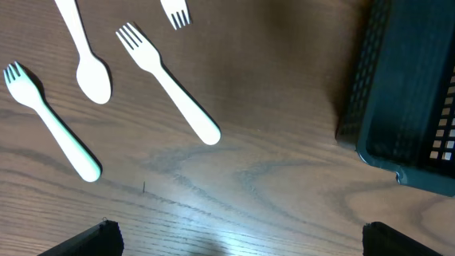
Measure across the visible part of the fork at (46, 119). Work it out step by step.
Real size ~ 15.7 cm
Endpoints: (6, 68), (94, 180)
Size in the image = sqrt((94 - 6)**2 + (180 - 68)**2) = 142 px
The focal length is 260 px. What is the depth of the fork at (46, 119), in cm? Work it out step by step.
Distance = focal length * real size / size in the image = 260 * 15.7 / 142 = 28.7 cm
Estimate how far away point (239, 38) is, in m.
0.29
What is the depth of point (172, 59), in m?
0.29
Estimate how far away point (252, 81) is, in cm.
29.6
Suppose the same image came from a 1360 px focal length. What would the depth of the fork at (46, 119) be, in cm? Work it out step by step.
Distance = focal length * real size / size in the image = 1360 * 15.7 / 142 = 150.4 cm
